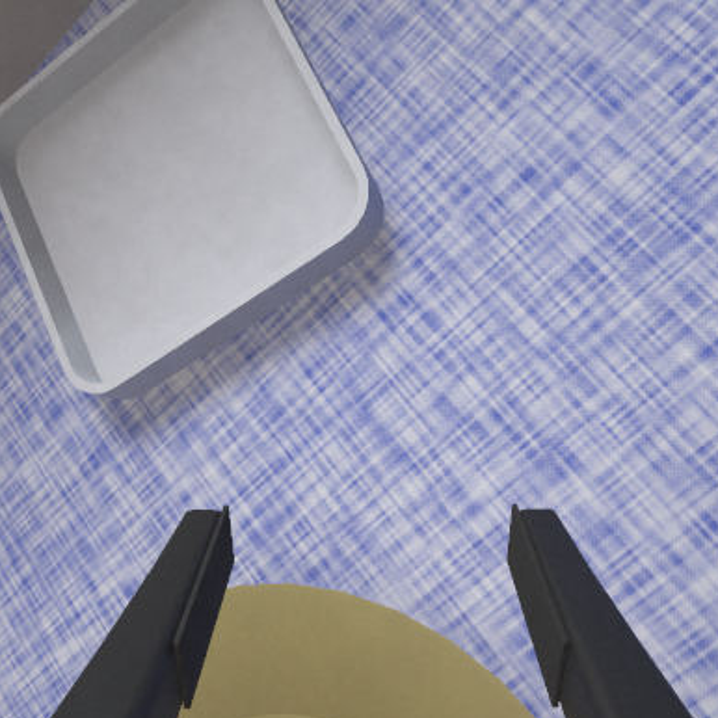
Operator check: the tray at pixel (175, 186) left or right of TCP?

left

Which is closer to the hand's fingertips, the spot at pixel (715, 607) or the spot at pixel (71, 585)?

the spot at pixel (715, 607)

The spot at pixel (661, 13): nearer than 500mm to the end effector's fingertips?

yes

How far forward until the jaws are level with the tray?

about 240mm

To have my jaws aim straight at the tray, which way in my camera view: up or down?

up

